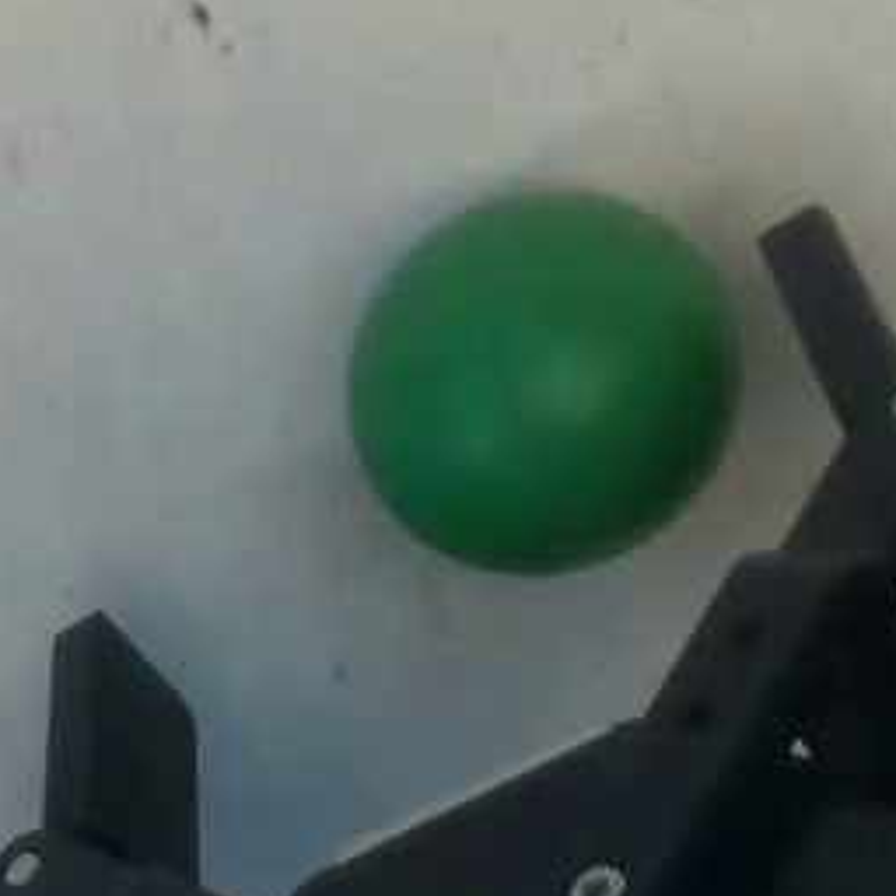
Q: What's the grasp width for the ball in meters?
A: ~0.042 metres.
